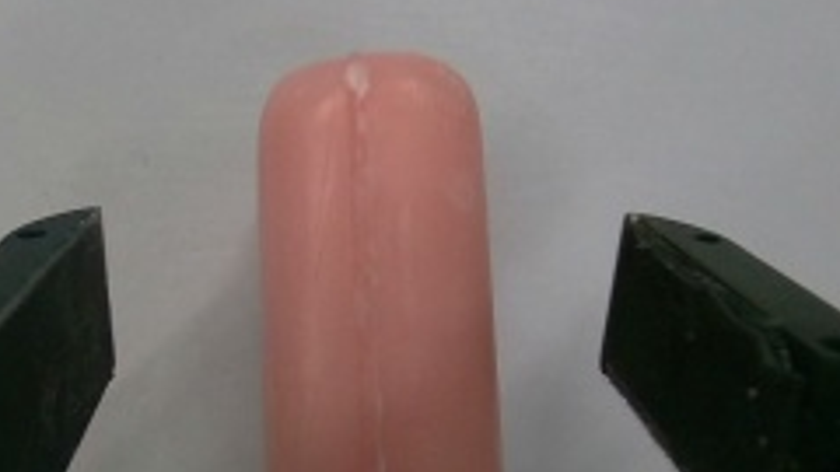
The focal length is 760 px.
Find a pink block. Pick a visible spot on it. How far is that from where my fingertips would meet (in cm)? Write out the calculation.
Where the fingertips would meet: pixel (345, 247), depth ≈ 10.8 cm
Pink block: pixel (376, 267), depth ≈ 9.2 cm
Forward = object depth - fingertip depth = 9.2 - 10.8 = -1.6 cm
Right of the fingertips ≈ 0.3 cm
Down from the fingertips ≈ 0.3 cm
Total distance = sqrt(forward^2 + right^2 + down^2) = sqrt((-1.6)^2 + 0.3^2 + 0.3^2) = 1.7 cm
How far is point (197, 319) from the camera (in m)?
0.143
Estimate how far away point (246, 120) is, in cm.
14.9
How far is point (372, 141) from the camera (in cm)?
9.4
